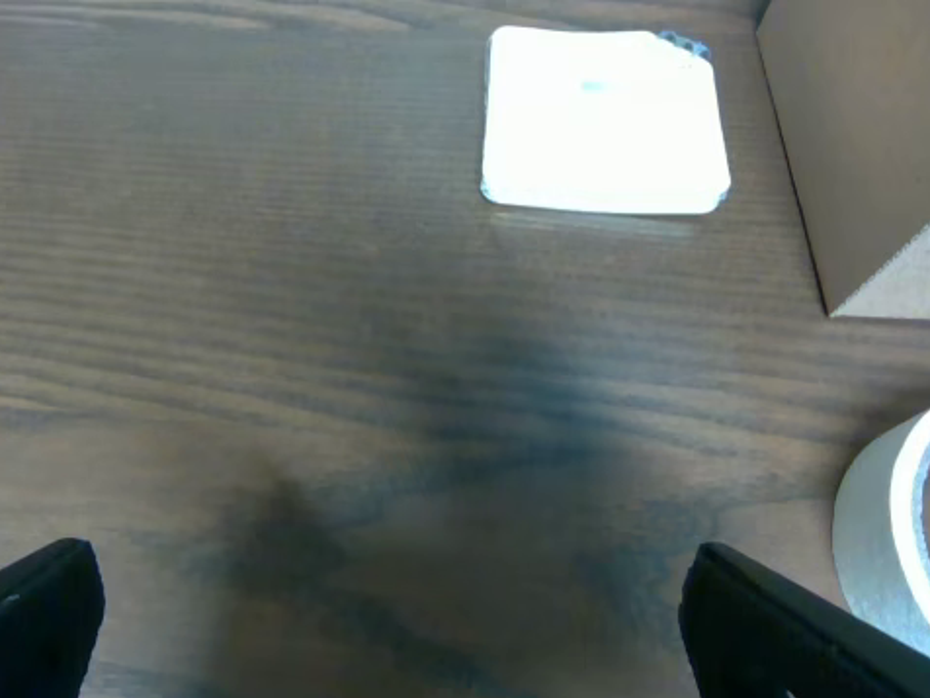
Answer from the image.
Prompt: Would pushing the pale tape roll seen at column 886, row 575 toward the gripper mean moving it rightward in the camera's view?
Response: no

Prompt: Laying a cloth over one half of the frame, left or right, which half leaves the pale tape roll seen at column 886, row 575 uncovered?
Response: left

Prompt: If you swept your gaze across the photo from one side edge to the other, which edge, left or right, should you start from to reach the box seen at column 886, row 67 as early as possible?
Response: right

Prompt: In a list sorted by decreasing x-coordinate, would an object exactly at the image centre come after or before the box seen at column 886, row 67?
Response: after

